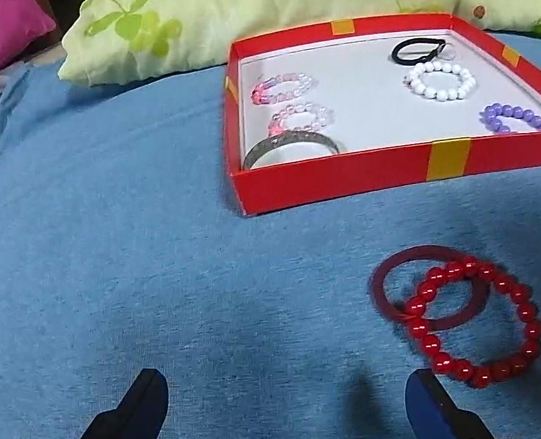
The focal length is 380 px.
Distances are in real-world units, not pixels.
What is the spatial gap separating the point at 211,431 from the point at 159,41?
40.6 centimetres

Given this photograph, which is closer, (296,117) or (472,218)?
(472,218)

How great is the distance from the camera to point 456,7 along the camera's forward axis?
1.212 feet

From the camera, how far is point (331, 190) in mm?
216

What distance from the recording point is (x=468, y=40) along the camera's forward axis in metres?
0.355

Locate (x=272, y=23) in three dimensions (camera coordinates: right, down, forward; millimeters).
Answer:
(1, -232, 403)

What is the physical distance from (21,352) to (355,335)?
201 millimetres

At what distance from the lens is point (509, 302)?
150mm

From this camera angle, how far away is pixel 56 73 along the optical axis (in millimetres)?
510

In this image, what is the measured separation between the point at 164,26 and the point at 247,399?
40.2 cm

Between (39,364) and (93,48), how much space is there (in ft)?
1.229

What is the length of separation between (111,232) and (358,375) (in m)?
0.187

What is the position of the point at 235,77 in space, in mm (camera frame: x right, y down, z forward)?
(-34, -137, 346)

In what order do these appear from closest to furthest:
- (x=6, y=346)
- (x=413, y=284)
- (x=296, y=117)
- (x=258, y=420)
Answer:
(x=258, y=420) → (x=413, y=284) → (x=6, y=346) → (x=296, y=117)

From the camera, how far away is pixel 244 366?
15.9 centimetres

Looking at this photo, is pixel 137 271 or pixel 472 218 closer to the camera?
pixel 472 218

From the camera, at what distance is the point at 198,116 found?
13.36 inches

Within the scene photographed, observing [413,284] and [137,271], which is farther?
[137,271]

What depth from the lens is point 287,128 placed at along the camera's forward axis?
280mm

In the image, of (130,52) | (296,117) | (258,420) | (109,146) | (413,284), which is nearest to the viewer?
(258,420)

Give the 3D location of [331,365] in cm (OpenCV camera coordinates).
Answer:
(2.6, 6.2, 15.2)

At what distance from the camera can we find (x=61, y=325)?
0.198m

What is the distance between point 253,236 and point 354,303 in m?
0.072
